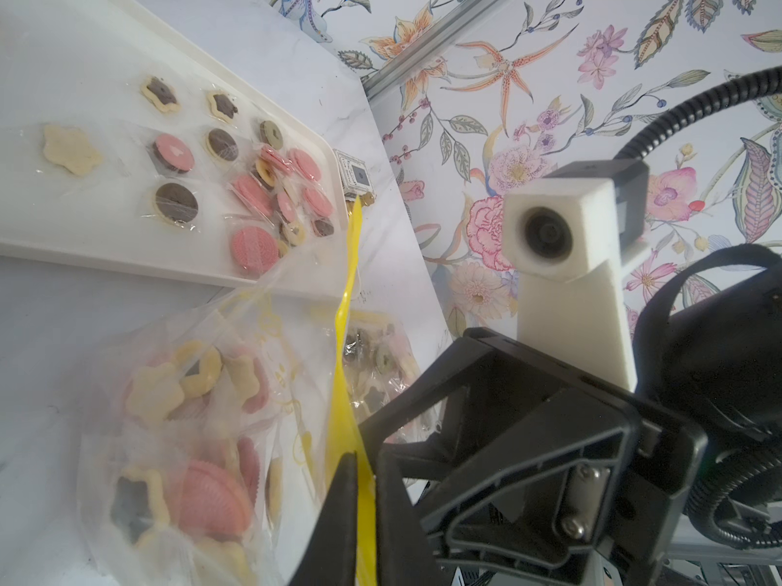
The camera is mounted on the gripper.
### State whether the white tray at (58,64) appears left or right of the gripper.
Left

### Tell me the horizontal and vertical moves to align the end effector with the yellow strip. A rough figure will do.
Left: 7 mm, then up: 6 mm

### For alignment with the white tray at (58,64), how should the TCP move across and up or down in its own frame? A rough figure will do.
Left: 213 mm, then up: 114 mm

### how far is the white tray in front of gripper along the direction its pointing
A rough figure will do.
204 mm

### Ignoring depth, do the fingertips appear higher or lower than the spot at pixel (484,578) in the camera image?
Higher

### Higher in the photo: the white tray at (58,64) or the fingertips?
The white tray at (58,64)

